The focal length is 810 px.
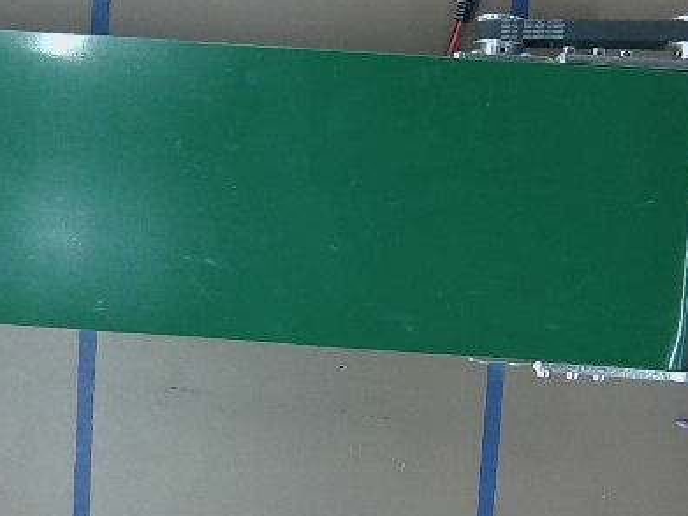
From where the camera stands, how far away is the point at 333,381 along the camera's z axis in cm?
48.6

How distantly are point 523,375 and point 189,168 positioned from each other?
0.745 feet

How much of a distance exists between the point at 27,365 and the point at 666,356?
364mm

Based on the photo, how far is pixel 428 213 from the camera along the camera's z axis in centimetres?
40.6

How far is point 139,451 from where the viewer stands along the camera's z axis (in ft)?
1.631

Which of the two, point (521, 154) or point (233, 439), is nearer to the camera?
point (521, 154)

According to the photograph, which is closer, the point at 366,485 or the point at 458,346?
the point at 458,346

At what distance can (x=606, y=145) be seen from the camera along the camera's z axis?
39.8 cm

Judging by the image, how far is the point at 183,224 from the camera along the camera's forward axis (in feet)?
1.359

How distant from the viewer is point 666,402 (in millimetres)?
476

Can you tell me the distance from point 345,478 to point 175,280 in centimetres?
16.6

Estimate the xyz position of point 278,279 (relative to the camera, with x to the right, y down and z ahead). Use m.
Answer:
(-0.033, 0.011, 0.413)

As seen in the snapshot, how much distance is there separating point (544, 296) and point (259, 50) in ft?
0.617

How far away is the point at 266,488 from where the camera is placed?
0.495 m

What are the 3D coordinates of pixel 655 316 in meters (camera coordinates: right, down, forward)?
(0.157, 0.029, 0.404)

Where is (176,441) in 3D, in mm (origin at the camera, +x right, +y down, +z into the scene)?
(-100, 110, 495)

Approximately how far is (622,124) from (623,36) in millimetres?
45

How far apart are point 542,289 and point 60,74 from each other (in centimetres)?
26.4

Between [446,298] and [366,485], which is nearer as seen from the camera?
[446,298]

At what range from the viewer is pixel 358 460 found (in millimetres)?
490

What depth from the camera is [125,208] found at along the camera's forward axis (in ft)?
1.363
